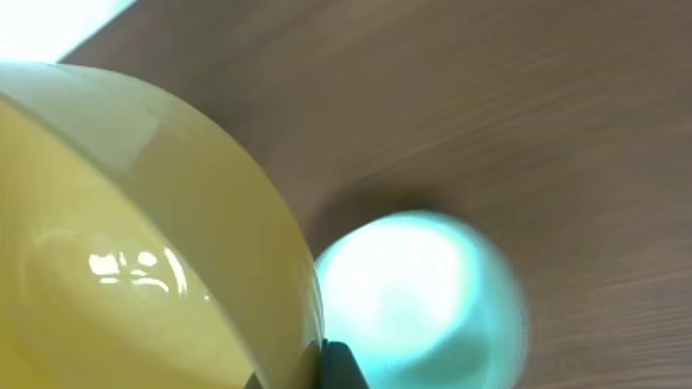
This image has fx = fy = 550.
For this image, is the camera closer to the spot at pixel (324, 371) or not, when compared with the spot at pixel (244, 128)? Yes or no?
yes
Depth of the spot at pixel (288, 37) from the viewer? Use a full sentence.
From the lens, the spot at pixel (288, 37) is about 41.3 centimeters away.
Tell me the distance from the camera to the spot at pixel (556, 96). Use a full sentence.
The distance between the lens and the spot at pixel (556, 96) is 32.7 centimeters.
